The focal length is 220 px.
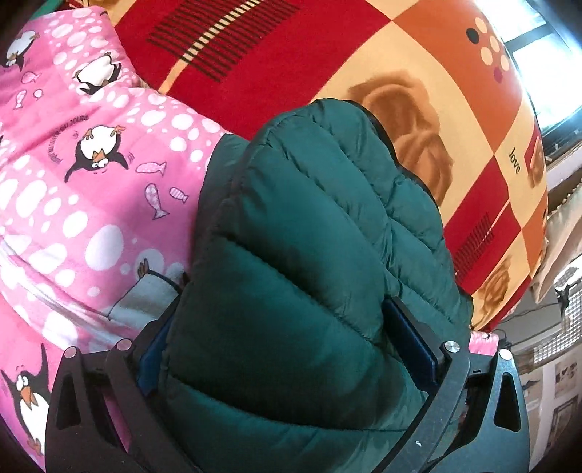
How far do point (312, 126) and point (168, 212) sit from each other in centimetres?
9.2

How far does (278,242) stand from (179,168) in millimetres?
107

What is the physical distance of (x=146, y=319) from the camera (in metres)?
0.084

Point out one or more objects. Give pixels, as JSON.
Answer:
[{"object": "dark green quilted puffer jacket", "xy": [309, 218]}, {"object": "bright window", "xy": [538, 55]}]

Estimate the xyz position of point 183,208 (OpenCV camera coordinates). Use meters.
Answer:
(-0.063, -0.018, 0.125)

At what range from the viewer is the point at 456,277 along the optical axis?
344mm

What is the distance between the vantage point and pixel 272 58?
0.173 meters

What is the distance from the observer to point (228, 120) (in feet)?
0.630

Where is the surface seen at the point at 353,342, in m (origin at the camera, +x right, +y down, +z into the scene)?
(0.024, 0.038, 0.074)

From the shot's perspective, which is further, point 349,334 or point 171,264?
point 171,264

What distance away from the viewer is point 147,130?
0.127 metres

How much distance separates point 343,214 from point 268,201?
0.112 ft

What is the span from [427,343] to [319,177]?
0.263 ft

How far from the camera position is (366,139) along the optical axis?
0.120m

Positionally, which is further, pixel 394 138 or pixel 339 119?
pixel 394 138

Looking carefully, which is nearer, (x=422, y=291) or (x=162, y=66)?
(x=422, y=291)

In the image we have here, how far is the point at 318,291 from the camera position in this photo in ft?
0.238

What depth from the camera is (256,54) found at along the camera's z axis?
0.169 m
